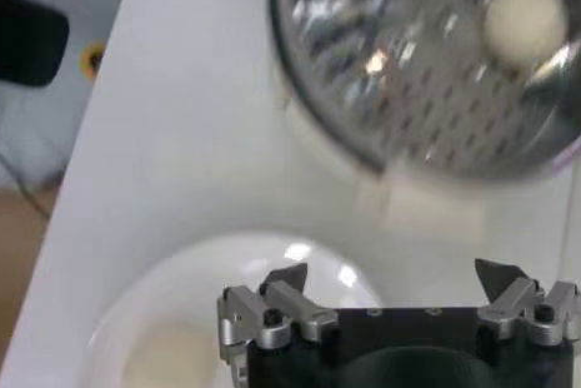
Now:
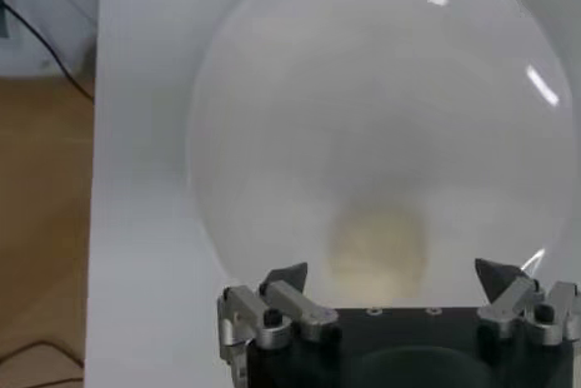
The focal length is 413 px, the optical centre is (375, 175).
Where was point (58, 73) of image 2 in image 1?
[17, 192]
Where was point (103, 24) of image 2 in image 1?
[35, 273]
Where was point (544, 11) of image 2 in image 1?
[389, 273]
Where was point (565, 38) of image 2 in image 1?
[405, 293]
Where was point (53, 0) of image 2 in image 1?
[31, 136]
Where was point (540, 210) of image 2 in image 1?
out of view
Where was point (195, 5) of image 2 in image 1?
[111, 261]
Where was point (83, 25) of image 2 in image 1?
[52, 157]
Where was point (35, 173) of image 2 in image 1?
out of view
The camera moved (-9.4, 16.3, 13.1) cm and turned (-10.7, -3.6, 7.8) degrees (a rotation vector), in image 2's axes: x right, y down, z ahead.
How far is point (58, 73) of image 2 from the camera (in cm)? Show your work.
Same point in image 1: (17, 192)
Lens distortion: small
Corrected for the turn = (17, 192) rotated by (10.7, 3.6, -7.8) degrees = (61, 160)
Shift in y = 160 - 73 = 87 px
Pixels from centre = 160 - 175 = -15 px
Depth = (focal length * move down - pixels from centre * move ahead) / shift = (413 * 16.3 - (-15) * 13.1) / 87 = (6731.9 - (-196.5)) / 87 = 6928.4 / 87 = 79.6 cm
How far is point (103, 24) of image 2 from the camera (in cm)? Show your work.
Same point in image 1: (35, 273)
Lens distortion: small
Corrected for the turn = (35, 273) rotated by (10.7, 3.6, -7.8) degrees = (97, 231)
Shift in y = 231 - 24 = 207 px
Pixels from centre = 231 - 175 = 56 px
Depth = (focal length * move down - pixels from centre * move ahead) / shift = (413 * 16.3 - 56 * 13.1) / 207 = (6731.9 - 733.6) / 207 = 5998.3 / 207 = 29.0 cm
